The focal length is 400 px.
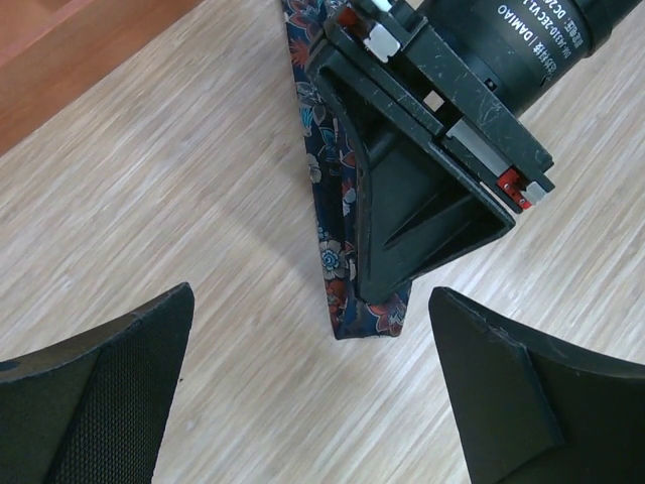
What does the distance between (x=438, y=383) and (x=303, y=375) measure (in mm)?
79

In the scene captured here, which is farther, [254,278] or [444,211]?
[254,278]

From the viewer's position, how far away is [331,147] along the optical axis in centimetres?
24.2

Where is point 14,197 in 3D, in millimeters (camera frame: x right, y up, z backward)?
(-185, 28, -234)

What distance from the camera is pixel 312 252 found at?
23.8cm

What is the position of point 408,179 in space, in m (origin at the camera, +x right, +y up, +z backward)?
(0.035, 0.026, -0.162)

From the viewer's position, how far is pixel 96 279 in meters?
0.23

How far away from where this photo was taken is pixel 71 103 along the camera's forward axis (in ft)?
0.80

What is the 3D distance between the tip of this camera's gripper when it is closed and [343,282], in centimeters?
8.3

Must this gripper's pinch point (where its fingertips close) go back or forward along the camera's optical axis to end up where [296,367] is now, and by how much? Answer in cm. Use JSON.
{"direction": "forward", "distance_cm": 7.8}

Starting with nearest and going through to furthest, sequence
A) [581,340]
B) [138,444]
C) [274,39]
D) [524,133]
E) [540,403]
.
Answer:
[540,403] → [138,444] → [524,133] → [581,340] → [274,39]

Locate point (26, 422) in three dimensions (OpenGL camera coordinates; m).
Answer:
(-0.047, -0.028, -0.061)

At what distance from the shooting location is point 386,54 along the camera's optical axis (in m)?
0.11

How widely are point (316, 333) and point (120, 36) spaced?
0.696 ft

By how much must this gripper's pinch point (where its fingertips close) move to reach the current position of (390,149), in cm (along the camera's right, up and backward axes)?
(2.9, 5.4, -0.1)

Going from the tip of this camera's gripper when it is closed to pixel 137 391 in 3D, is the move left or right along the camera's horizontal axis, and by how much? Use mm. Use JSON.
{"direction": "left", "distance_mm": 44}

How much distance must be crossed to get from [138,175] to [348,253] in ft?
0.45

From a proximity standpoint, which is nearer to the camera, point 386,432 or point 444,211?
point 444,211

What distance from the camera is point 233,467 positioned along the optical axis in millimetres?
217

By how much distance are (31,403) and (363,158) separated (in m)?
0.12

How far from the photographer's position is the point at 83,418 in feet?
0.25

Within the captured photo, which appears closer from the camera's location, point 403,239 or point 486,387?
point 486,387

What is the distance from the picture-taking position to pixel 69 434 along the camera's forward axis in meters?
0.07

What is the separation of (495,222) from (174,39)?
22.8 cm

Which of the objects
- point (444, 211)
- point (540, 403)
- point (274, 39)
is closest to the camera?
point (540, 403)

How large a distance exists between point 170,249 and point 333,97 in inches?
5.89

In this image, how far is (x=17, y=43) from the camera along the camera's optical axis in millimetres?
199
